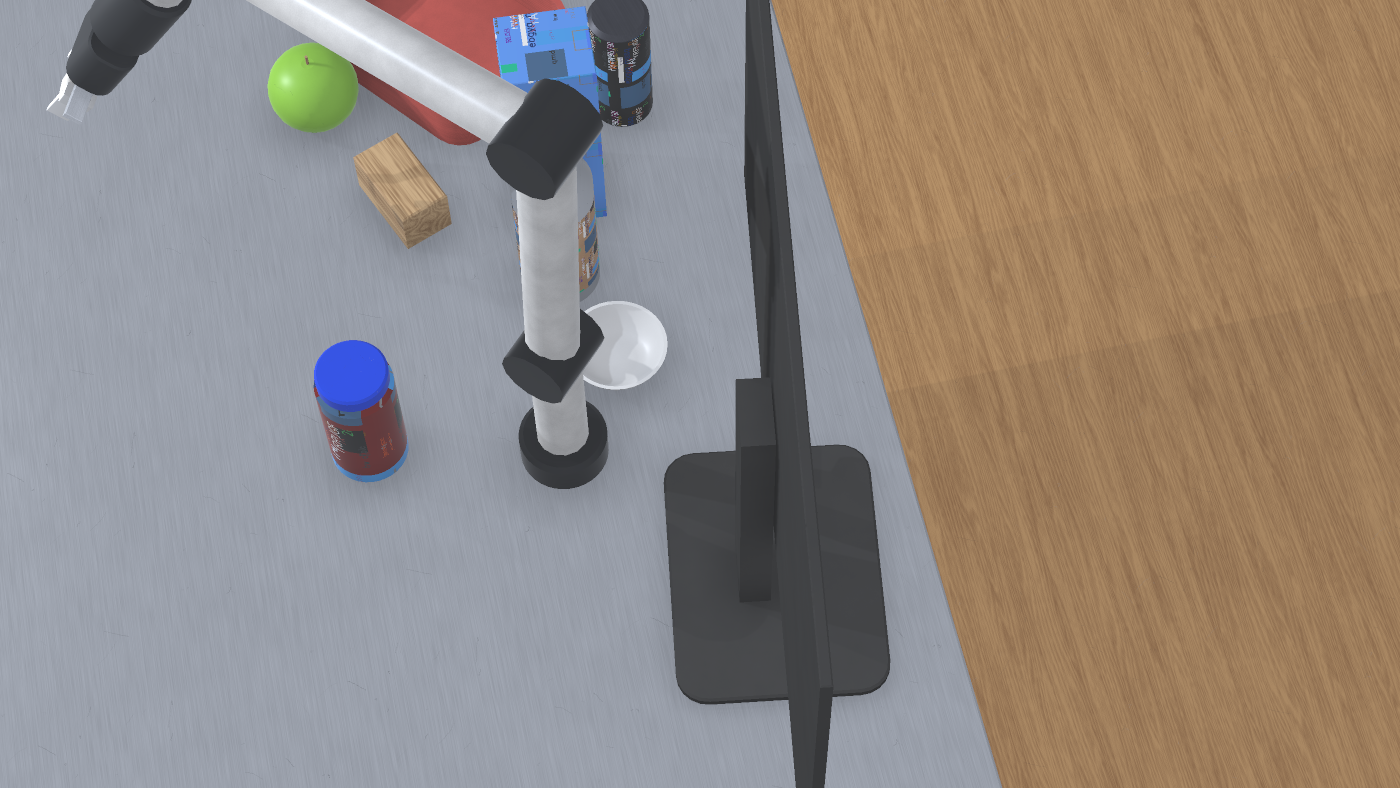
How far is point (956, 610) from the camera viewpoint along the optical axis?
305.8 cm

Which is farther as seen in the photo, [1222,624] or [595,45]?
[1222,624]

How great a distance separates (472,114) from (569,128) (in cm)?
7.4

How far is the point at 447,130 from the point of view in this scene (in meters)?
2.37

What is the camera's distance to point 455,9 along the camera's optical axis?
2456mm

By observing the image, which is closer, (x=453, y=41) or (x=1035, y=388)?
(x=453, y=41)

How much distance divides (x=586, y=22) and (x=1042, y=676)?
44.74 inches

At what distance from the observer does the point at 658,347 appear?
7.449ft

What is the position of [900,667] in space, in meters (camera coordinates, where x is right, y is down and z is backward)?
(0.159, 0.217, -2.148)

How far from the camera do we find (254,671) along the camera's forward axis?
2151mm

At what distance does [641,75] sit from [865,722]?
60.0cm

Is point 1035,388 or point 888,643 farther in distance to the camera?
point 1035,388

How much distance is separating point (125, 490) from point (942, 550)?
114.8 cm

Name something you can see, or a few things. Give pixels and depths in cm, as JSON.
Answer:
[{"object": "block", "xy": [402, 190], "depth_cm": 231.1}, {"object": "bowl", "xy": [625, 346], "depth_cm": 228.5}]

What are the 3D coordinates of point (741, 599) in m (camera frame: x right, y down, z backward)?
(0.033, 0.164, -2.160)

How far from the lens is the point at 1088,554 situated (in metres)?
3.09

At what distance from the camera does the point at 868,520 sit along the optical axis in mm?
2199

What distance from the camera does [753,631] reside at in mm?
2153
